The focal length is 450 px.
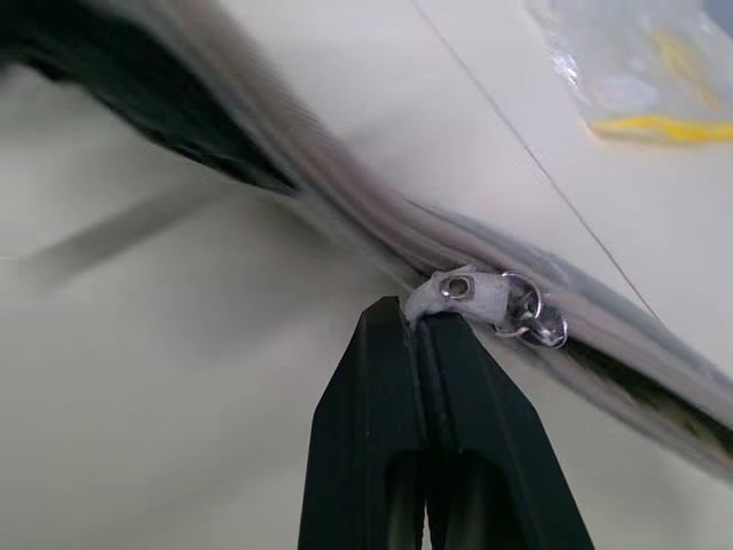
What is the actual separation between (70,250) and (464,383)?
0.147m

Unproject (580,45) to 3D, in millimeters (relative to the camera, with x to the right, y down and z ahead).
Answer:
(168, -176, 341)

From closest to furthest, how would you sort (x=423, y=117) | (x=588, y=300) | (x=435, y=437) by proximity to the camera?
(x=435, y=437)
(x=588, y=300)
(x=423, y=117)

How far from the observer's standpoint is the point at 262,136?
75 millimetres

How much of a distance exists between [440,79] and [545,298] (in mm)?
232

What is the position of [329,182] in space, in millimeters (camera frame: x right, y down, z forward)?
(-5, -16, 79)

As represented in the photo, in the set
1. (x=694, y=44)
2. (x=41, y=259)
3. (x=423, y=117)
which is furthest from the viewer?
(x=694, y=44)

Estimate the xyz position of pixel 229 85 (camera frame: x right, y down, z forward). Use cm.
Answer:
(-2.1, -3.0, 7.1)

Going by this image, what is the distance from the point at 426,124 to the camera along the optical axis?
255 millimetres

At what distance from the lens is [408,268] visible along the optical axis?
92 millimetres

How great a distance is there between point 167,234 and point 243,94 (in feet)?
0.352

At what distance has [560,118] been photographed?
0.989 feet

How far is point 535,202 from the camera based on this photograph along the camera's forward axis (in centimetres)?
25.6

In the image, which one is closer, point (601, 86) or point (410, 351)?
point (410, 351)

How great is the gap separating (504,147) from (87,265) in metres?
0.227

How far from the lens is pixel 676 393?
0.088 meters

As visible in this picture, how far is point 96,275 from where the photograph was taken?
0.504ft

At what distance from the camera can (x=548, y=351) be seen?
0.090 metres

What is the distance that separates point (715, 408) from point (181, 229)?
0.163m

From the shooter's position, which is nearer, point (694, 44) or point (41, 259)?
point (41, 259)

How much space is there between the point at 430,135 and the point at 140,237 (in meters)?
0.162

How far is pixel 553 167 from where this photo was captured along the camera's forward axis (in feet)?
0.905

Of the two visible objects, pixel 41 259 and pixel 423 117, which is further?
pixel 423 117
